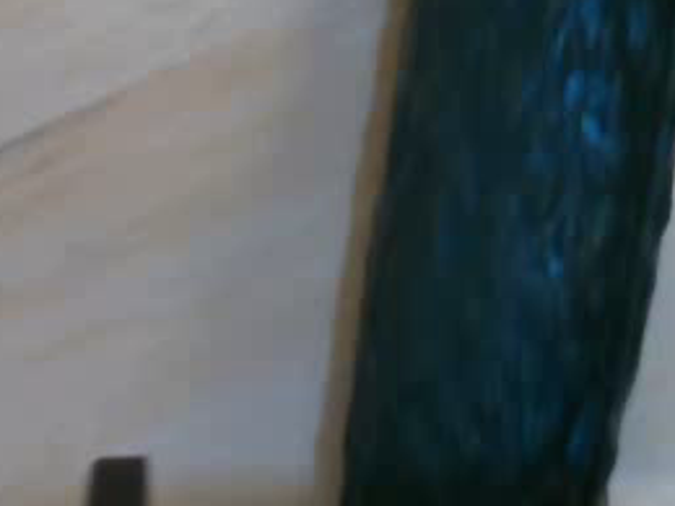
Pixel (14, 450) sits 236 millimetres from the camera.
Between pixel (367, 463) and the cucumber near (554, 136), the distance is 50 millimetres.
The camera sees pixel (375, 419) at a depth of 213 millimetres.
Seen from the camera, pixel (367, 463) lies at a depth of 213 millimetres.
